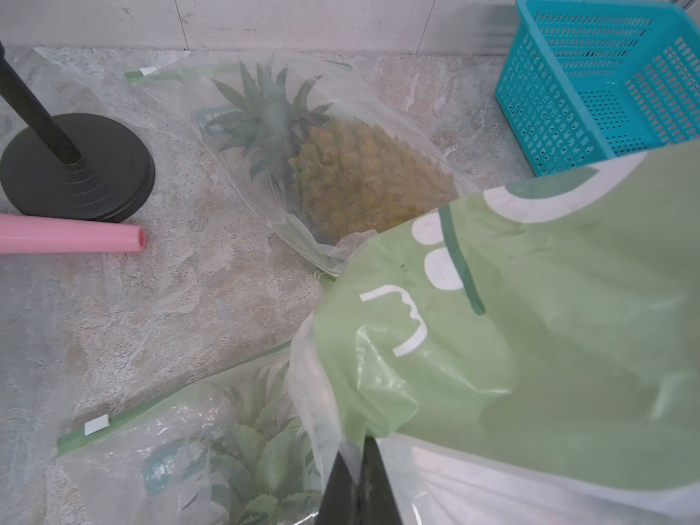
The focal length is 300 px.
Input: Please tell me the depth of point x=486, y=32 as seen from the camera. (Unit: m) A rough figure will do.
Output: roughly 0.48 meters
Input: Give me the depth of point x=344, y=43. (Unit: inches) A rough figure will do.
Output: roughly 17 inches
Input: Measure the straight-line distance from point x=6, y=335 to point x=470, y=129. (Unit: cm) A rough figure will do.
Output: roughly 52 centimeters
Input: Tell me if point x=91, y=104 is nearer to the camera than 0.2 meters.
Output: no
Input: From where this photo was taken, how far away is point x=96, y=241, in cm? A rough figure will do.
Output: roughly 25 centimeters
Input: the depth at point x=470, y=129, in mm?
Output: roughly 422 millimeters
